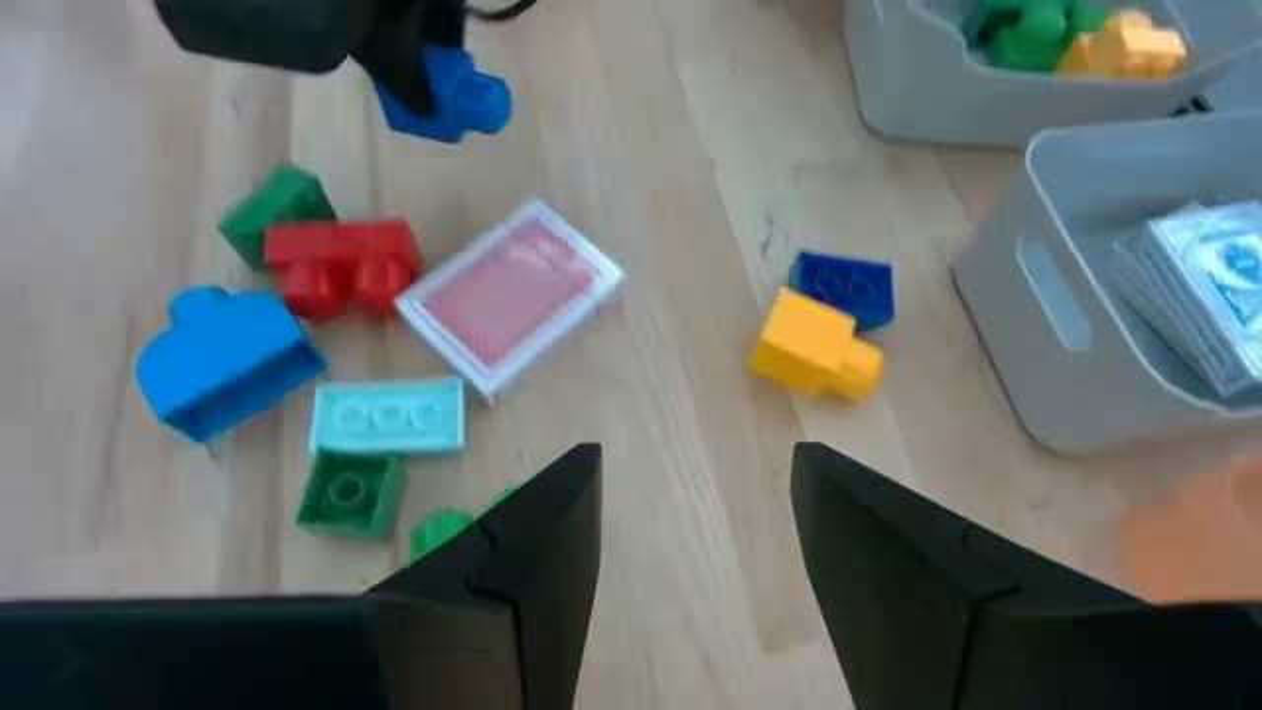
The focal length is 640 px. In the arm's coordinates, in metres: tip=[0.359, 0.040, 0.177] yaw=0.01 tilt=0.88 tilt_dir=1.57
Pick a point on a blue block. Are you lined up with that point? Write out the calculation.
Blue block: pixel (848, 286)
Where the gripper would land if lowered straight down: (655, 617)
Error right in the image ~ 0.095 m
Error up in the image ~ 0.149 m
Image right, in the arm's axes = (cos(yaw), sin(yaw)) = (cos(0.01), sin(0.01)) = (1.000, 0.010)
Image up, in the arm's axes = (-sin(yaw), cos(yaw)) = (-0.010, 1.000)
Move = error right * image right + error up * image up = 0.095 * (1.000, 0.010) + 0.149 * (-0.010, 1.000) = (0.094, 0.150) m
Goal = tip + move = (0.359, 0.040) + (0.094, 0.150) = (0.453, 0.190) m
Length of the move = sqrt(0.094**2 + 0.150**2) = 0.177 m
Lined up (within 0.02 m)? 0.177 >= 0.02, so no
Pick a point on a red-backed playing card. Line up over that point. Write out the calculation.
Red-backed playing card: pixel (511, 292)
Where the gripper would land if lowered straight down: (655, 617)
Error right in the image ~ -0.069 m
Error up in the image ~ 0.141 m
Image right, in the arm's axes = (cos(yaw), sin(yaw)) = (cos(0.01), sin(0.01)) = (1.000, 0.010)
Image up, in the arm's axes = (-sin(yaw), cos(yaw)) = (-0.010, 1.000)
Move = error right * image right + error up * image up = -0.069 * (1.000, 0.010) + 0.141 * (-0.010, 1.000) = (-0.070, 0.140) m
Goal = tip + move = (0.359, 0.040) + (-0.070, 0.140) = (0.289, 0.180) m
Length of the move = sqrt((-0.070)**2 + 0.140**2) = 0.157 m
Lined up before the move (within 0.02 m)? 0.157 >= 0.02, so no
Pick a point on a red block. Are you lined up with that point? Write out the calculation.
Red block: pixel (340, 261)
Where the gripper would land if lowered straight down: (655, 617)
Error right in the image ~ -0.147 m
Error up in the image ~ 0.147 m
Image right, in the arm's axes = (cos(yaw), sin(yaw)) = (cos(0.01), sin(0.01)) = (1.000, 0.010)
Image up, in the arm's axes = (-sin(yaw), cos(yaw)) = (-0.010, 1.000)
Move = error right * image right + error up * image up = -0.147 * (1.000, 0.010) + 0.147 * (-0.010, 1.000) = (-0.148, 0.146) m
Goal = tip + move = (0.359, 0.040) + (-0.148, 0.146) = (0.211, 0.186) m
Length of the move = sqrt((-0.148)**2 + 0.146**2) = 0.208 m
Lined up (within 0.02 m)? 0.208 >= 0.02, so no
